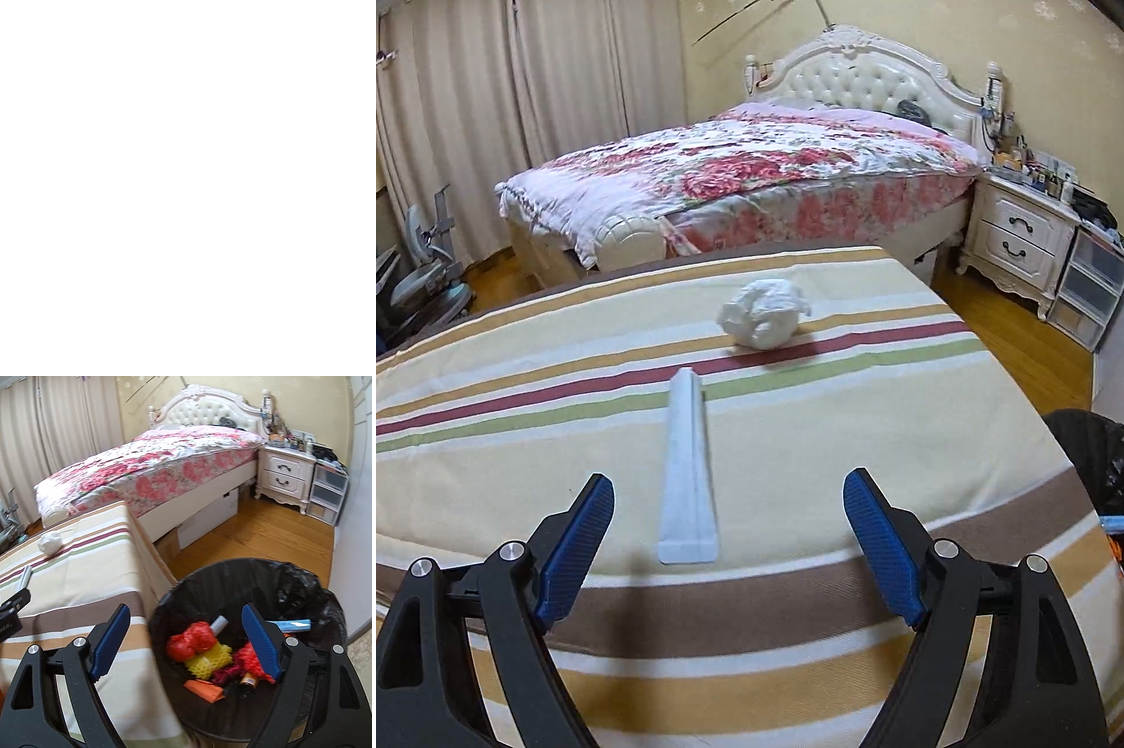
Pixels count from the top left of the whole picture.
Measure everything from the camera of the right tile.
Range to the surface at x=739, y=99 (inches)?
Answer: 88.7in
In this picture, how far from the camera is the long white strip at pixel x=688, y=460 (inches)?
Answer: 5.7in
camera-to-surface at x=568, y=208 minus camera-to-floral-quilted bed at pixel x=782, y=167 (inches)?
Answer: -3.8in
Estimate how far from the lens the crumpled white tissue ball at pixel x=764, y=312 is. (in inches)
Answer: 7.3in
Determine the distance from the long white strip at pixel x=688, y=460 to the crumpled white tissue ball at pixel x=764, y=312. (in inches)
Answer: 3.4in
